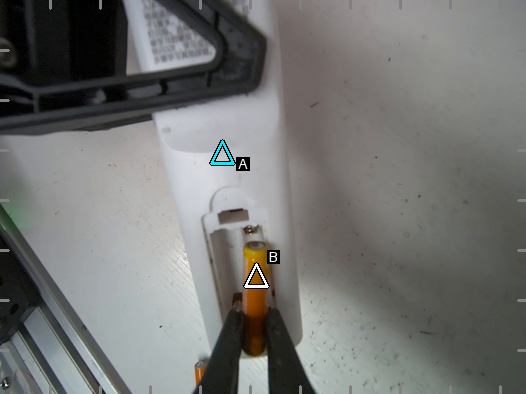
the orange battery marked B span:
4.3 cm
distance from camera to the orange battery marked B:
8.6 cm
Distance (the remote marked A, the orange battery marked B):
4.5 cm
